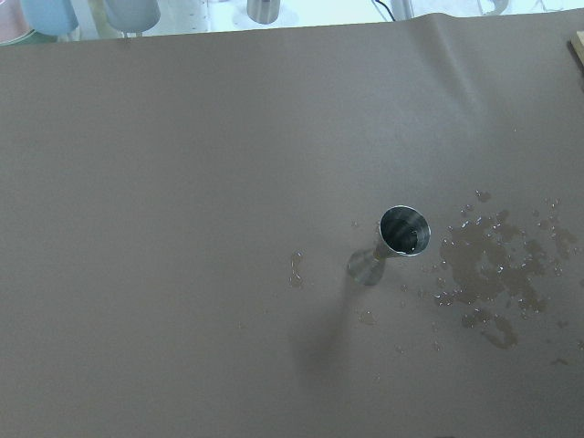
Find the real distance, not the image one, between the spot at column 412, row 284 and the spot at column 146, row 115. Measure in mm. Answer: They're about 383 mm apart.
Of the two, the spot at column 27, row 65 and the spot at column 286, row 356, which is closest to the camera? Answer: The spot at column 286, row 356 is in front.
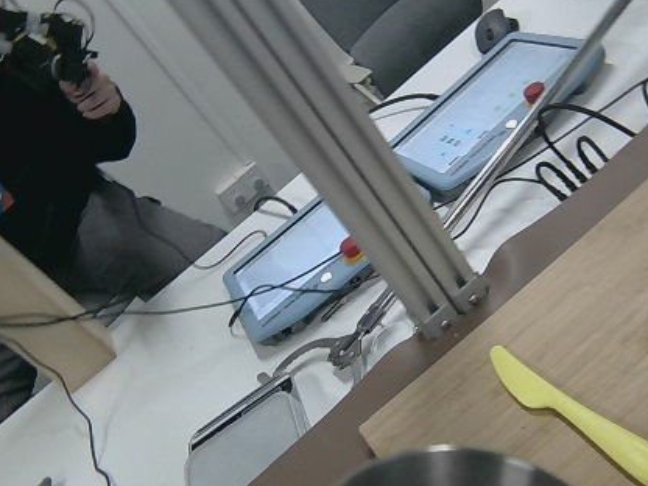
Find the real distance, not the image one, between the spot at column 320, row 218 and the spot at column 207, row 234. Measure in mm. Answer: They're about 365 mm apart.
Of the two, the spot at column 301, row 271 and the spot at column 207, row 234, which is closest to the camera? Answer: The spot at column 301, row 271 is in front.
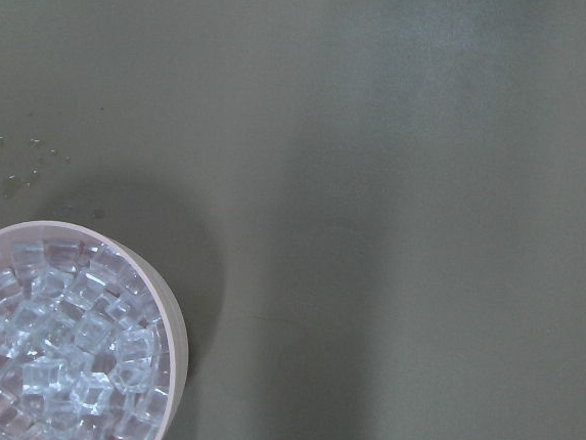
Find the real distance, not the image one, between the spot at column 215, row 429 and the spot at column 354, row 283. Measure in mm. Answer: They're about 168 mm apart.
